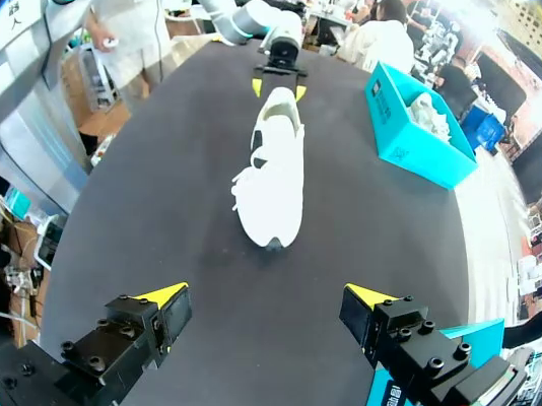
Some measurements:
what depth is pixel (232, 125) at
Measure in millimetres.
457 mm.
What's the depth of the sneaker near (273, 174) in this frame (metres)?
0.299 m.
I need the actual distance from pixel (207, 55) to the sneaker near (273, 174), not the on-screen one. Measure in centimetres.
64.5 cm.
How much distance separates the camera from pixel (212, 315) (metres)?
0.277 m.
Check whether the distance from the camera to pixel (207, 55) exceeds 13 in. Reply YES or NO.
YES.
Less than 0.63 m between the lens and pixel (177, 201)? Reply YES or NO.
YES.
